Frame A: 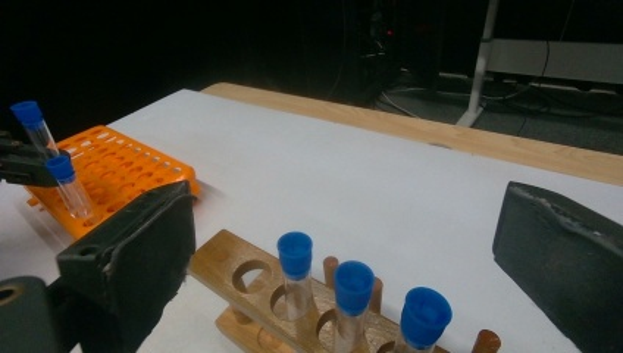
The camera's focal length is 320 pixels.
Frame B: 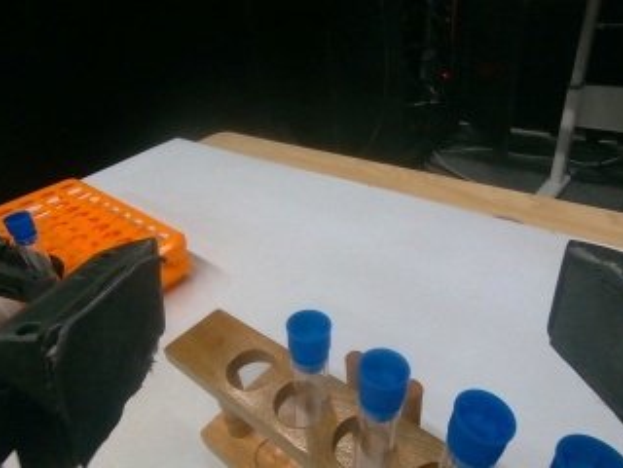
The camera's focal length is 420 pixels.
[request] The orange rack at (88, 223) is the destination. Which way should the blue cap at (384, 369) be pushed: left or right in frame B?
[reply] left
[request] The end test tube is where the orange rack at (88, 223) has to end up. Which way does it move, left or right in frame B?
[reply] right
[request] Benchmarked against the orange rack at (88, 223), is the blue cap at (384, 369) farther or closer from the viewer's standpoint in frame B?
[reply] closer
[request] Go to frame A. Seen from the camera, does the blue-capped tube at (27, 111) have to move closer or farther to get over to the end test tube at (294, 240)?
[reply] closer
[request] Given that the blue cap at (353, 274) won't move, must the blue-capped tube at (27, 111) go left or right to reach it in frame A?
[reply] right
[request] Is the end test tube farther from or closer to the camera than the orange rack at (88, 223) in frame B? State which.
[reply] closer
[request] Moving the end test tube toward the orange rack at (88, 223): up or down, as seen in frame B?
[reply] up
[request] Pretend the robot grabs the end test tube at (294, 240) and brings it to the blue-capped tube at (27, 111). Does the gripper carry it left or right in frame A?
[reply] left
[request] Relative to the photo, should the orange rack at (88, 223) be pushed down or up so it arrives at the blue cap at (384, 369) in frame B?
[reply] down
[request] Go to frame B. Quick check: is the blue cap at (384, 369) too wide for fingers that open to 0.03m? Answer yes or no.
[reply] No.
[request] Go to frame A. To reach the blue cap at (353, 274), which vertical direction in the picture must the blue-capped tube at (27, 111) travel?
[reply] down
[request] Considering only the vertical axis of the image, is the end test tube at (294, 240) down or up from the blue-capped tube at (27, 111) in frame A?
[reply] down
